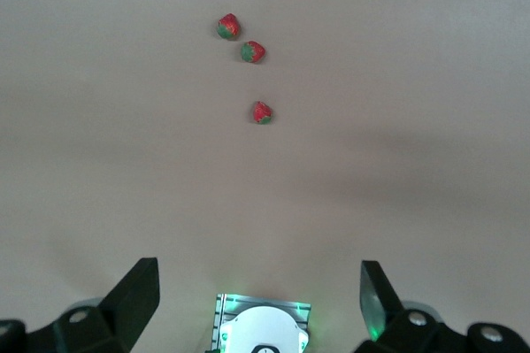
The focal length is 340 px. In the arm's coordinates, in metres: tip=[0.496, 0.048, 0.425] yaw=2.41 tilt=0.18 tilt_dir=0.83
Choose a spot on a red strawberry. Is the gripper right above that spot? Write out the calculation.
Red strawberry: pixel (262, 111)
Where the gripper would land: (276, 103)
Offset right in the image ≈ -0.022 m
Offset up in the image ≈ -0.010 m
Image right, in the arm's axes = (cos(yaw), sin(yaw)) = (cos(2.41), sin(2.41)) = (-0.744, 0.668)
Image up, in the arm's axes = (-sin(yaw), cos(yaw)) = (-0.668, -0.744)
Move = offset right · image right + offset up · image up = -0.022 · (-0.744, 0.668) + (-0.010) · (-0.668, -0.744) = (0.023, -0.007) m
New position = tip + move = (0.496, 0.048) + (0.023, -0.007) = (0.519, 0.041) m
Distance to move = √(0.023² + (-0.007)²) = 0.024 m
Lined up (within 0.02 m)? 0.024 ≥ 0.02, so no
